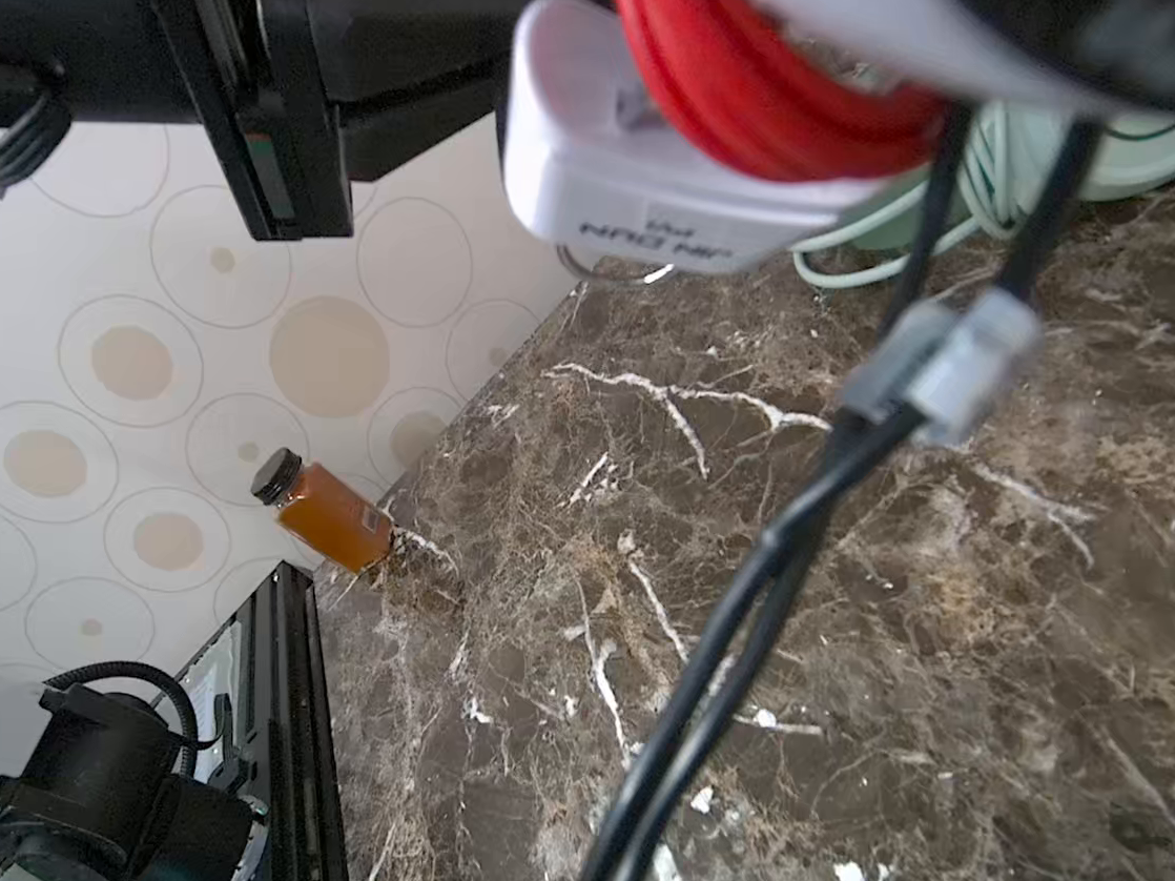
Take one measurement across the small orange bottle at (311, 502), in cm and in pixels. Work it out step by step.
True size ≈ 11.2 cm
Edges: (261, 466), (383, 556)
Size in the image = √((383 - 261)² + (556 - 466)²) = 152 px
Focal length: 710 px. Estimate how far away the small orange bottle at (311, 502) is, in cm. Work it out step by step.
Depth = focal length × true size / size in the image = 710 × 11.2 / 152 = 52.3 cm
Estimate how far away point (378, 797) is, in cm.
41.5
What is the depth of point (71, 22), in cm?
13.8
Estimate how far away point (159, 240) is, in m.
0.56
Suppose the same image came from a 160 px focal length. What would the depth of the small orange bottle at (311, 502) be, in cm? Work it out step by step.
Depth = focal length × true size / size in the image = 160 × 11.2 / 152 = 11.8 cm
